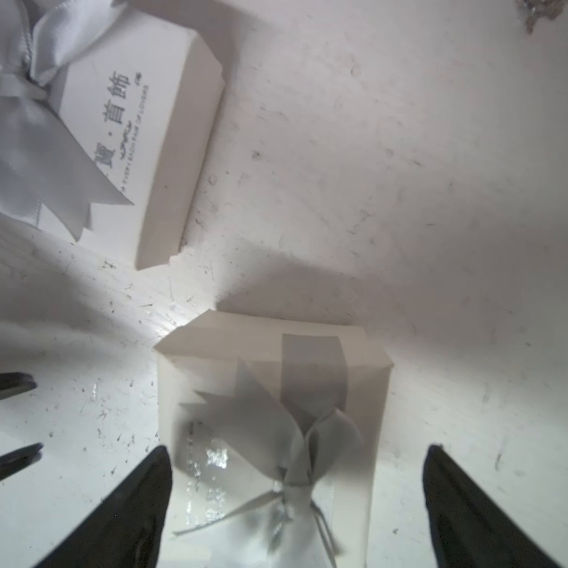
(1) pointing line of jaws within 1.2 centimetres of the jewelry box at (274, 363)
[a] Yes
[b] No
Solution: [b] No
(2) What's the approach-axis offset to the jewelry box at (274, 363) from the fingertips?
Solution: 1.4 centimetres
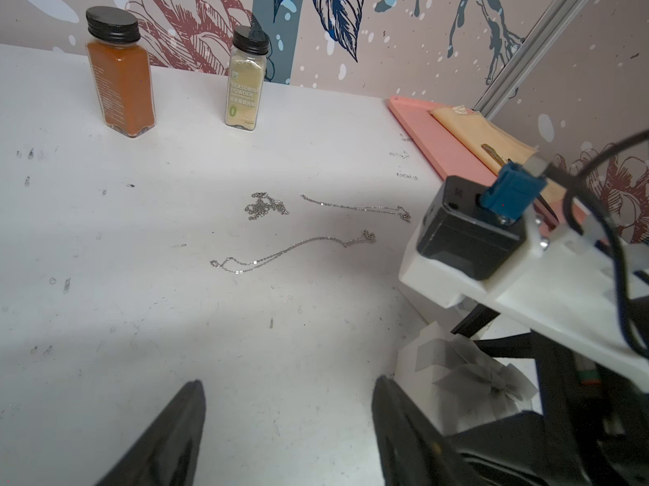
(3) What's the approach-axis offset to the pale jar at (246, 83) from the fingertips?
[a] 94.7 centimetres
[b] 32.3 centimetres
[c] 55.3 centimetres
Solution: [b] 32.3 centimetres
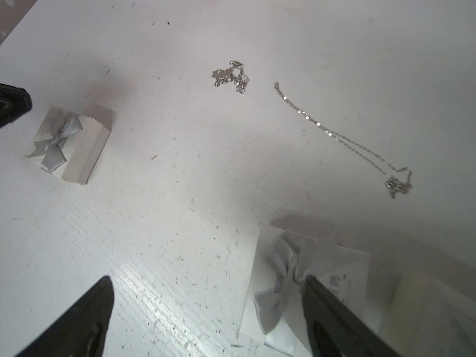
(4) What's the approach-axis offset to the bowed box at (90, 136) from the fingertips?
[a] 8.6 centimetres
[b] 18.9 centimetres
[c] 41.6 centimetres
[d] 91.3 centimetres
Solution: [b] 18.9 centimetres
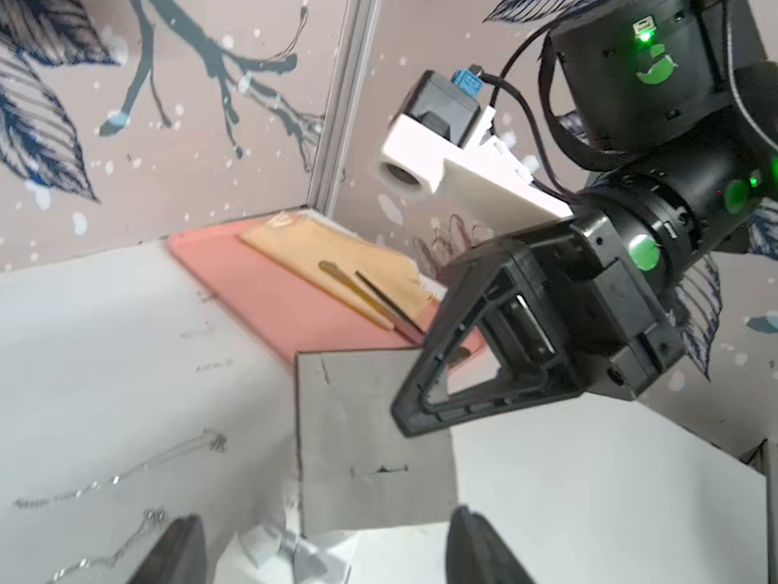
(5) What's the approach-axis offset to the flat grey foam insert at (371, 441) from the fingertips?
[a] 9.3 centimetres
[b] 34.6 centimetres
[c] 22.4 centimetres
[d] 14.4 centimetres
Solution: [a] 9.3 centimetres
